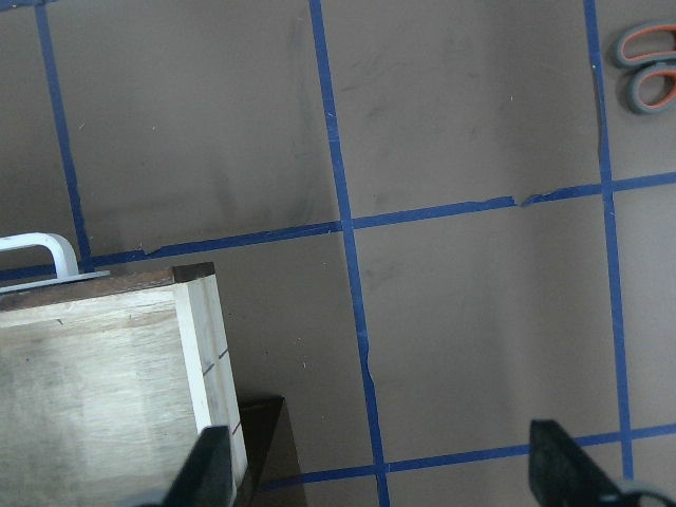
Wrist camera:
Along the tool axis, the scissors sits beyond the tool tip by 0.288 m.
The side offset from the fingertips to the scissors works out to 0.260 m right.
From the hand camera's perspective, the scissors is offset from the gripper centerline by 0.196 m up.
